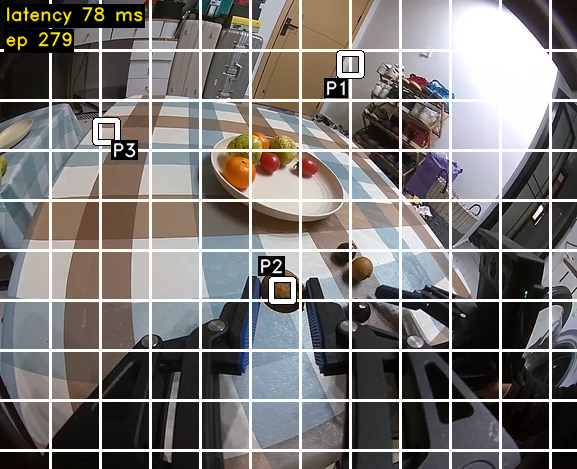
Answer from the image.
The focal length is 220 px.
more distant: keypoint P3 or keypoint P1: Keypoint P1.
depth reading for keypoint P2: 4.8 in.
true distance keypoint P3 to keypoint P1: 134.7 in.
